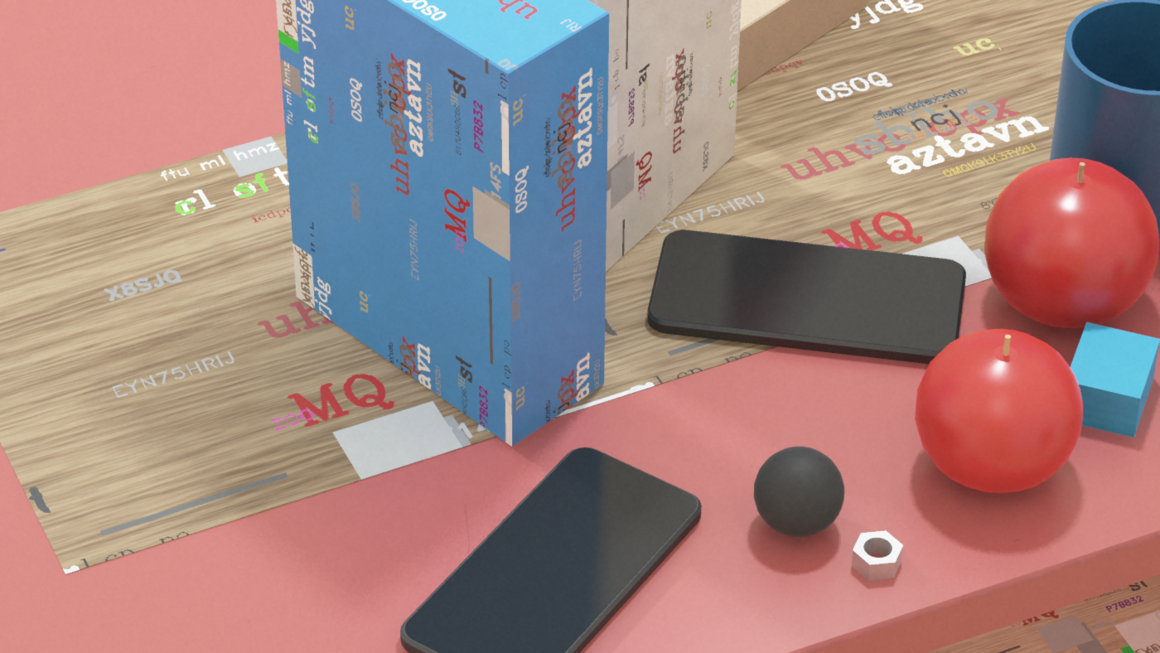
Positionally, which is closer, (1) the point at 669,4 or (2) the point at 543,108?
(2) the point at 543,108

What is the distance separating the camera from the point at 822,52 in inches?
67.45

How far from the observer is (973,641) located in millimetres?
2264

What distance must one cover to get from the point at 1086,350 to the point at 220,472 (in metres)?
0.397

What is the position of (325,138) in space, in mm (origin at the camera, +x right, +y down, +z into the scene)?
(-114, -84, 1477)

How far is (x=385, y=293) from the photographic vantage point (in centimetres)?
150.4

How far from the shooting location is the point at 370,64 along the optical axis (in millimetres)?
1420

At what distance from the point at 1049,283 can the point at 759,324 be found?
13.6 cm

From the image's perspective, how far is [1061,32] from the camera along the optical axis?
1727 mm

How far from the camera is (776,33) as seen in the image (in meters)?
1.688

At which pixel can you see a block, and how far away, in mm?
[1114,377], 1491 mm

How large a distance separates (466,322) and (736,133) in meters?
0.254

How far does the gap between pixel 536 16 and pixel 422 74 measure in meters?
0.057

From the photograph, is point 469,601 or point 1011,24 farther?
point 1011,24

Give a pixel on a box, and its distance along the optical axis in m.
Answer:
(455, 191), 1.420 m

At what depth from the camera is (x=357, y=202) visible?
4.866 ft

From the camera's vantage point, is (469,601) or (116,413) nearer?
(469,601)

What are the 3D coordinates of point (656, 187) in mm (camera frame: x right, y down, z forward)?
(37, -67, 1589)

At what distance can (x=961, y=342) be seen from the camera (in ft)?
4.762
